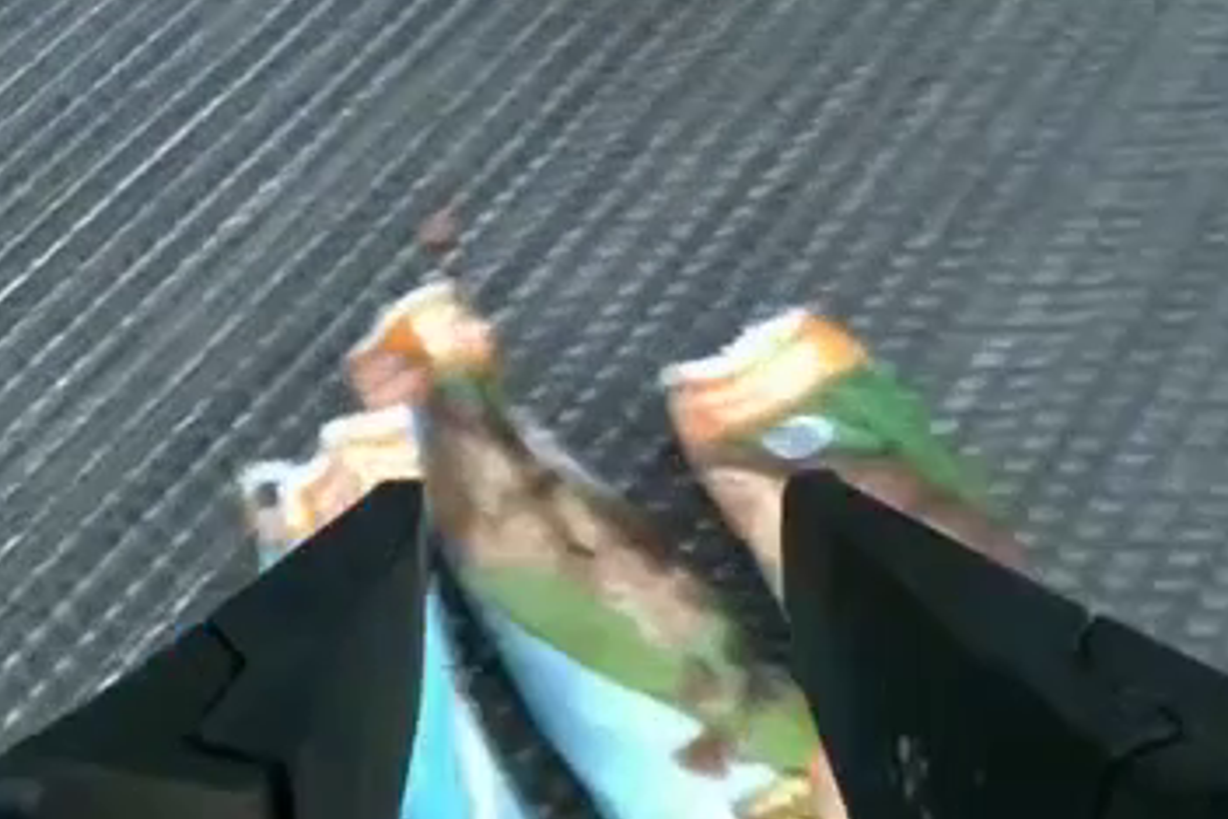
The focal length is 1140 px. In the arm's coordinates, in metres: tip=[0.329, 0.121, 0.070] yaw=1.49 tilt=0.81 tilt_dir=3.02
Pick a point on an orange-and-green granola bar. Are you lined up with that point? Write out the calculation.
Orange-and-green granola bar: at (589, 589)
Where the gripper would land if lowered vertically: (551, 623)
Gap right in the image ≈ 0.005 m
Gap up in the image ≈ 0.004 m
Image right, in the arm's axes = (cos(yaw), sin(yaw)) = (cos(1.49), sin(1.49)) = (0.081, 0.997)
Image up, in the arm's axes = (-sin(yaw), cos(yaw)) = (-0.997, 0.081)
Move = gap right × image right + gap up × image up = 0.005 × (0.081, 0.997) + 0.004 × (-0.997, 0.081) = (-0.004, 0.005) m
New position = tip + move = (0.329, 0.121) + (-0.004, 0.005) = (0.325, 0.126) m
Distance to move = √((-0.004)² + 0.005²) = 0.006 m
Lined up (within 0.02 m)? 0.006 < 0.02, so yes
